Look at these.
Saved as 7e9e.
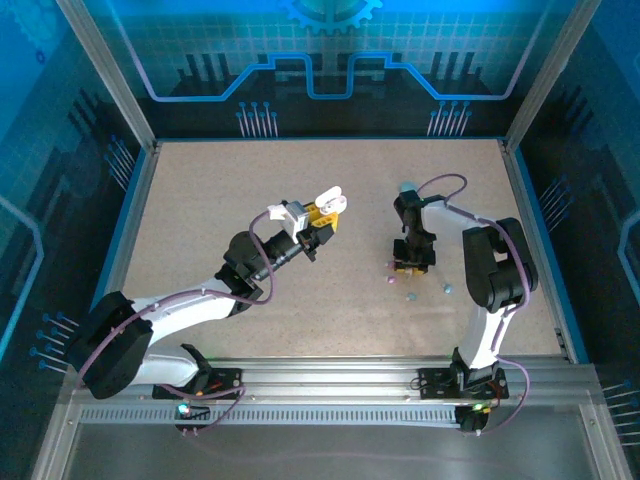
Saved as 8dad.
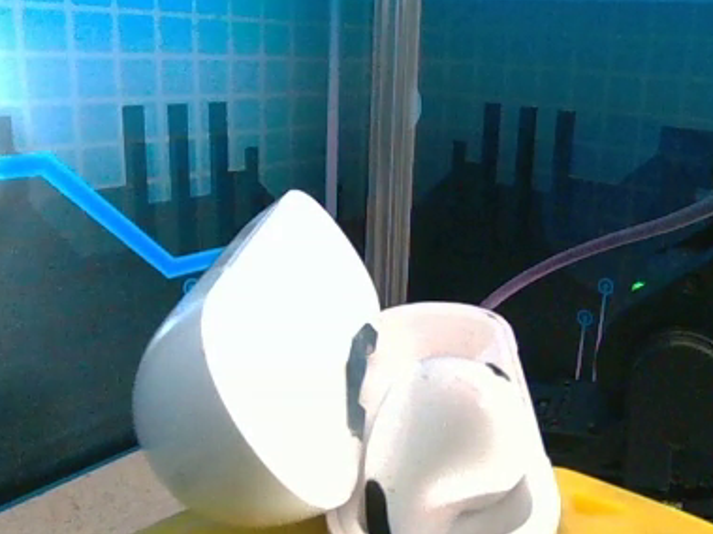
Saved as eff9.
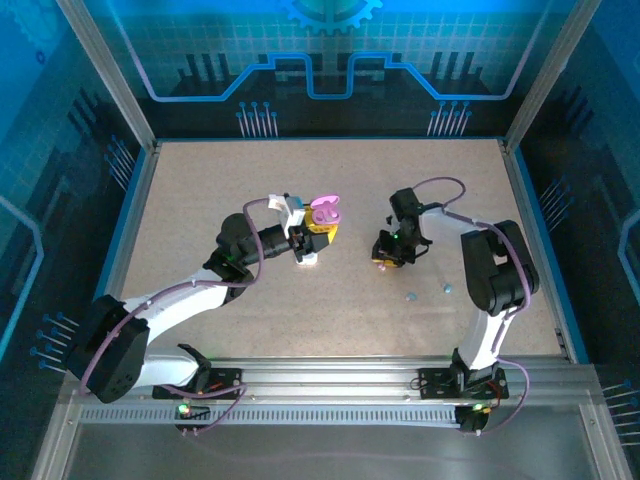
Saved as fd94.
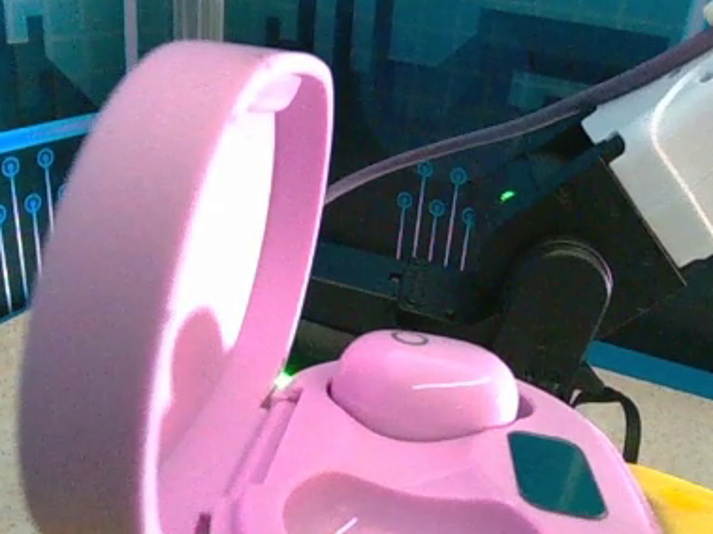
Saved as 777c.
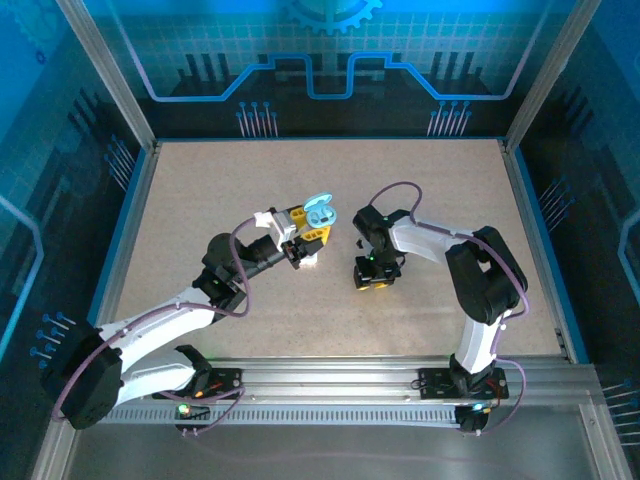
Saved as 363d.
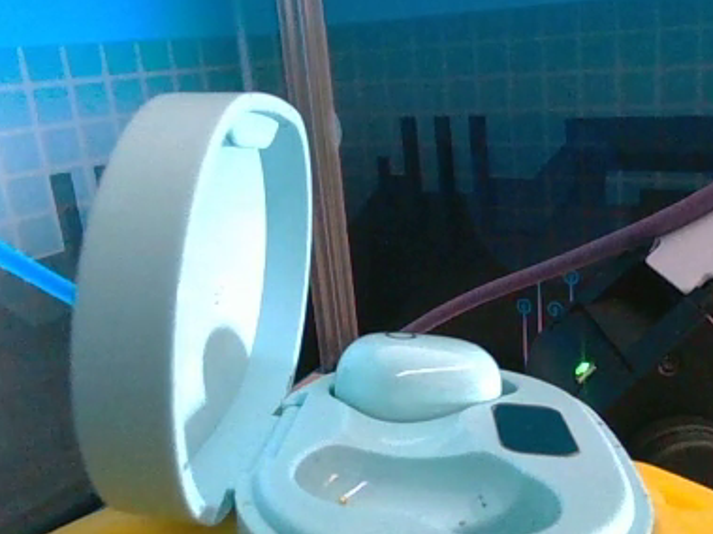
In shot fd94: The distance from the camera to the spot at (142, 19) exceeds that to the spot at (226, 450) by 673 millimetres.
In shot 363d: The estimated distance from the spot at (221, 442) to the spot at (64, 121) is 630 millimetres.
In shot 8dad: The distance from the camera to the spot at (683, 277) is 233 millimetres.
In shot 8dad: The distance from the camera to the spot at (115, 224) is 635 millimetres.
